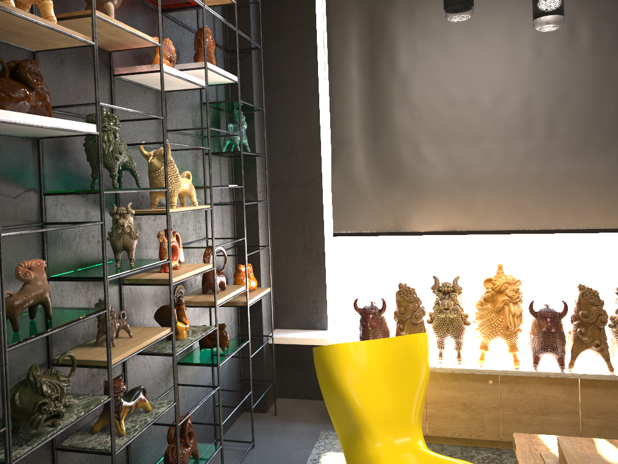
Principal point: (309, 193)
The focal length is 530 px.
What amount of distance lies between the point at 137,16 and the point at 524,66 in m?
2.65

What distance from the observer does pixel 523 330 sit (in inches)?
158

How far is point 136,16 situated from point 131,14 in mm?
39

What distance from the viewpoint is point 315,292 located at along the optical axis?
4.23 m

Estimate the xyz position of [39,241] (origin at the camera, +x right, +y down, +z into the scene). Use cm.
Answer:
(-105, 19, 207)

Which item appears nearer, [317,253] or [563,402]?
[563,402]

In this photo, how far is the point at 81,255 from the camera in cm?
231

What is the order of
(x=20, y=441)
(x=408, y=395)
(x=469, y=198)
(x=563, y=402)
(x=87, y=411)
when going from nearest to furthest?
(x=20, y=441) → (x=87, y=411) → (x=408, y=395) → (x=563, y=402) → (x=469, y=198)

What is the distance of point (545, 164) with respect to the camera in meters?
3.80

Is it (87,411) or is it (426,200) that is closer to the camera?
(87,411)

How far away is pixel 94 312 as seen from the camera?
1.97m

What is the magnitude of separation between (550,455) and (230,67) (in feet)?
10.5

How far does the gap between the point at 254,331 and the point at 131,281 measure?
1646 mm

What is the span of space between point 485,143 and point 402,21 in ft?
3.59

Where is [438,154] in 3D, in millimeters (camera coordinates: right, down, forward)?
(962, -289, 3965)

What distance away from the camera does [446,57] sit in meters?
3.94

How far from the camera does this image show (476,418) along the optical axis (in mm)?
3371

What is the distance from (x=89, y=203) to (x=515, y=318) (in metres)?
2.48

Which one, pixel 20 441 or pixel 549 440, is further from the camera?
pixel 549 440

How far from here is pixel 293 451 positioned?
3.45 metres

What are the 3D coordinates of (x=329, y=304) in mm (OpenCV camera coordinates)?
(168, 898, 4302)

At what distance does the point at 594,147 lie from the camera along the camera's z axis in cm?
372

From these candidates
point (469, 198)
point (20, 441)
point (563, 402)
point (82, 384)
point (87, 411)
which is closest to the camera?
point (20, 441)
